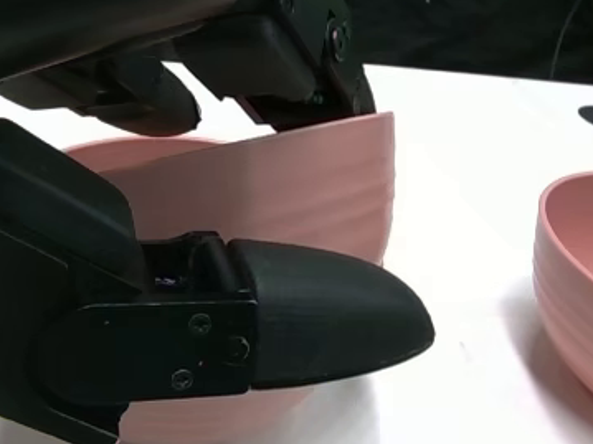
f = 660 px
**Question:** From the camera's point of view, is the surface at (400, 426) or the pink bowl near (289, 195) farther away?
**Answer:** the surface at (400, 426)

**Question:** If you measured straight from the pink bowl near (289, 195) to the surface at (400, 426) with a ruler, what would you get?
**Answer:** 12.4 cm

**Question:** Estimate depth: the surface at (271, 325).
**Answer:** 10.4 cm

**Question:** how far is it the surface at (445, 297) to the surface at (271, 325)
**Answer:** 19.5 cm

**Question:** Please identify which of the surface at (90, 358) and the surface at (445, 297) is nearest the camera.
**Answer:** the surface at (90, 358)

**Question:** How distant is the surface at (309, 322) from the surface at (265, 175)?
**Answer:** 3.0 cm

